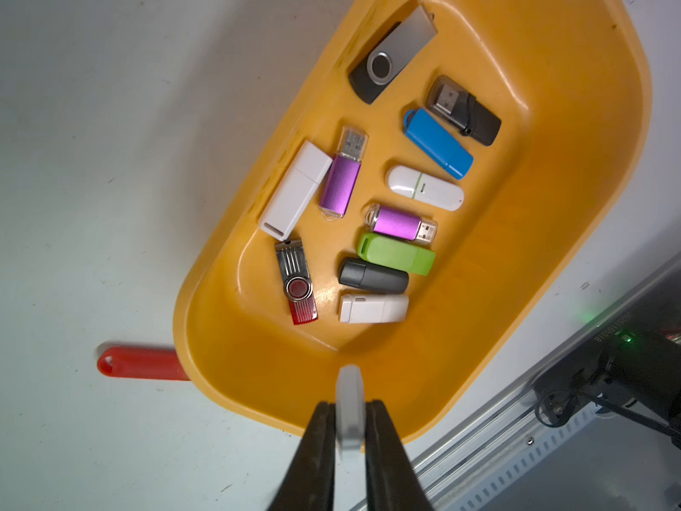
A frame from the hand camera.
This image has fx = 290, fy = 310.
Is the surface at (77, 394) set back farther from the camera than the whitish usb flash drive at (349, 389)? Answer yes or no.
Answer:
Yes
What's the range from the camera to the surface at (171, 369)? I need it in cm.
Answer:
19
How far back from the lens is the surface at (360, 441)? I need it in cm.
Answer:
8
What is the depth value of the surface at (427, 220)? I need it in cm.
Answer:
19
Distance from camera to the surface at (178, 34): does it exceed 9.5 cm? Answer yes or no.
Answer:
Yes
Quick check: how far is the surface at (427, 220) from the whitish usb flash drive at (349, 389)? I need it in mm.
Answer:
132
